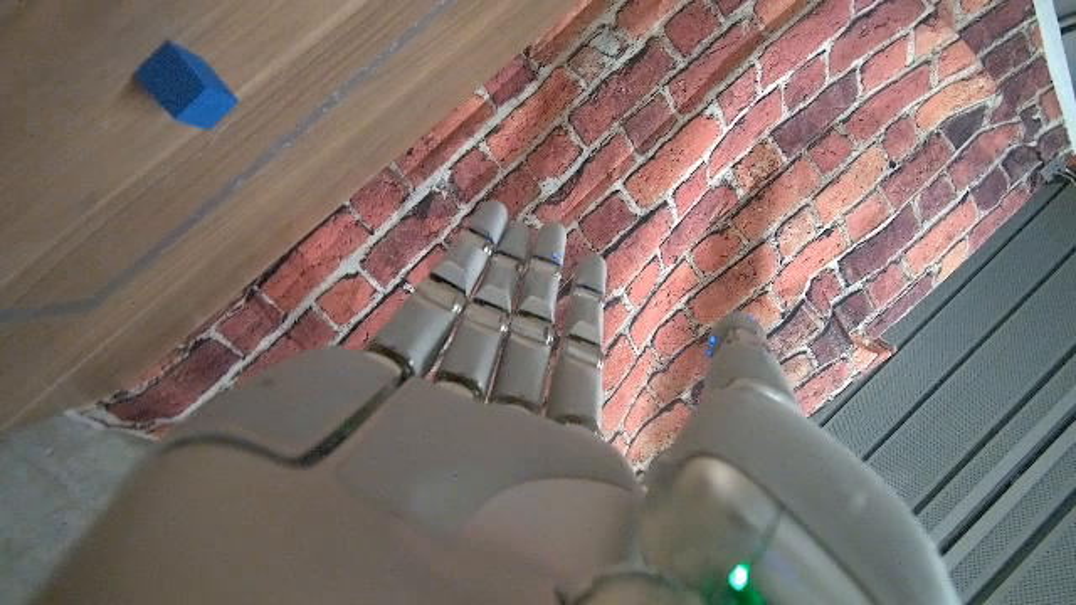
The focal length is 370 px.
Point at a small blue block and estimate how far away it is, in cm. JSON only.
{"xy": [185, 84], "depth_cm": 19.6}
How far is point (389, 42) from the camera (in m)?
0.329
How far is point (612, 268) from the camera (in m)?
0.649
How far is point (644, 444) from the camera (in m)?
0.791
